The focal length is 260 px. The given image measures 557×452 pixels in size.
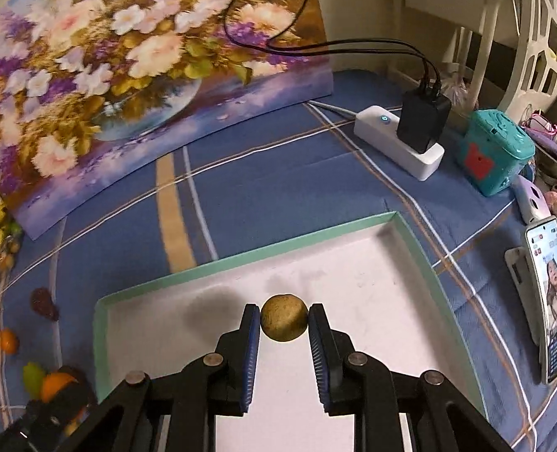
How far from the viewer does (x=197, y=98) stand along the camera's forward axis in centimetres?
30.7

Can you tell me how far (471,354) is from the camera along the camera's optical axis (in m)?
0.151

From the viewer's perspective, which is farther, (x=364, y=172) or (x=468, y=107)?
(x=468, y=107)

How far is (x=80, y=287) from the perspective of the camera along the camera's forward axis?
0.765 ft

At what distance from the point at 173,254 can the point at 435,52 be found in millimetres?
736

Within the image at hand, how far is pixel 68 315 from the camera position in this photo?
8.47 inches

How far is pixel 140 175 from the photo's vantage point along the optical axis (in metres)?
0.324

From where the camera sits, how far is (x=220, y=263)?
20.0 centimetres

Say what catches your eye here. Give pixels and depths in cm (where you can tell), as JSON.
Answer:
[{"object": "teal box", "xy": [496, 152]}, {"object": "stand", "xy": [524, 291]}, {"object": "black charger", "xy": [411, 135], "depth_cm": 23.9}, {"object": "flower painting", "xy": [116, 77], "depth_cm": 24.1}, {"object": "small brown round fruit", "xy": [284, 318], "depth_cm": 11.1}]

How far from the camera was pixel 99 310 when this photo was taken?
0.189 meters

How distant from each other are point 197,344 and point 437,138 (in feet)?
1.065

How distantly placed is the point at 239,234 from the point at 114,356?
6.83 inches

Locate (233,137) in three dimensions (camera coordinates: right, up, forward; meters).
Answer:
(-0.061, 0.122, 0.334)

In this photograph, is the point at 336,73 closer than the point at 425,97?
No

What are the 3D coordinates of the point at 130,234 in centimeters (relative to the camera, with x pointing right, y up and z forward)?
(-17.1, -0.7, 26.1)

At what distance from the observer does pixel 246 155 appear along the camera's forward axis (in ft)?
1.010

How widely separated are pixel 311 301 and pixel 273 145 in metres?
0.201

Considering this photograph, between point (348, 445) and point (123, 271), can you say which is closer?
point (348, 445)
